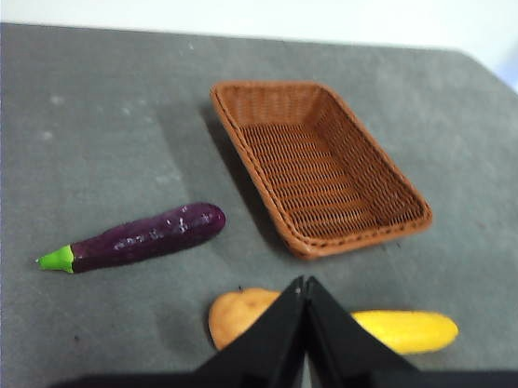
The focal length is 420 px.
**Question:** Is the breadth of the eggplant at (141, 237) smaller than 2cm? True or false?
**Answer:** false

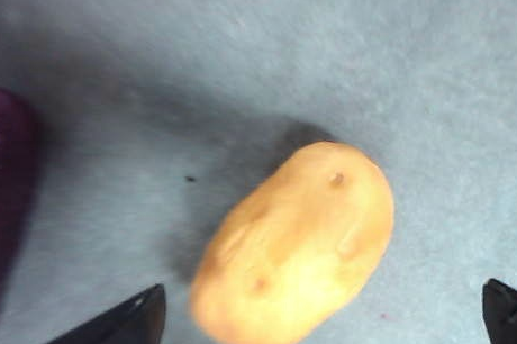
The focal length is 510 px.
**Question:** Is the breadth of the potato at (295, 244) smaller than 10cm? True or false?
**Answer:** true

